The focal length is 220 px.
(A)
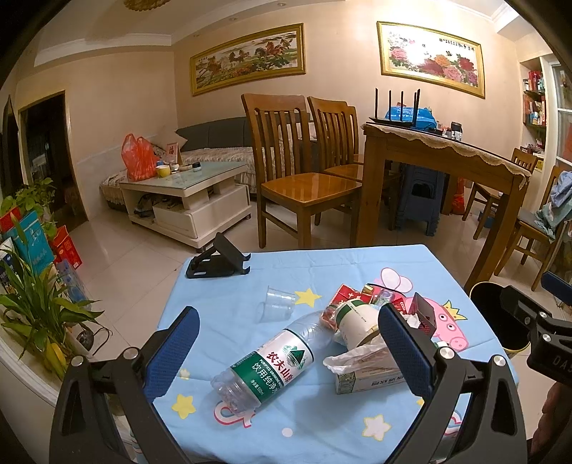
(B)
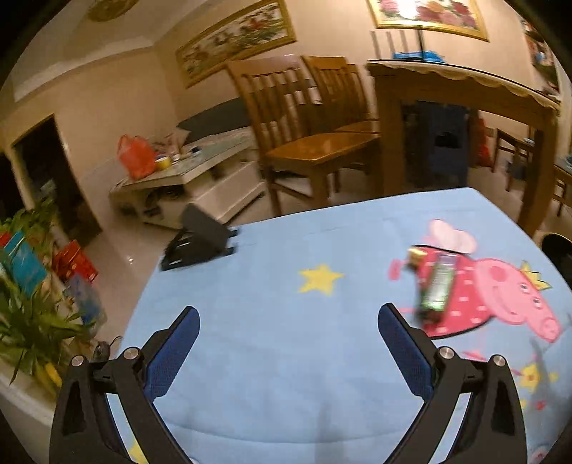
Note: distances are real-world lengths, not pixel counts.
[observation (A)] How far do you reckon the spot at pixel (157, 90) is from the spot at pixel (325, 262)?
3.69m.
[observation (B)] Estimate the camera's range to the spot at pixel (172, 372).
0.07m.
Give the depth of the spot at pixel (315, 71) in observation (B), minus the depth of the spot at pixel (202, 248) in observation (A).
-0.40m.
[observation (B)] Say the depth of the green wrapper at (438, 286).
0.17m.
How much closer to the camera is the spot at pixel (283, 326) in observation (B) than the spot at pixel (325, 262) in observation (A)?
0.27m.
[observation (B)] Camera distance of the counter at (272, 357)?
0.18m.
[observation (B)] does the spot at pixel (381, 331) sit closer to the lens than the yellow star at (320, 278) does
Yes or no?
Yes.
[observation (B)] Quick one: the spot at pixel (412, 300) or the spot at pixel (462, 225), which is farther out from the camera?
The spot at pixel (462, 225).
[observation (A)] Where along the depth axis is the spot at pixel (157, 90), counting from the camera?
2.29m.
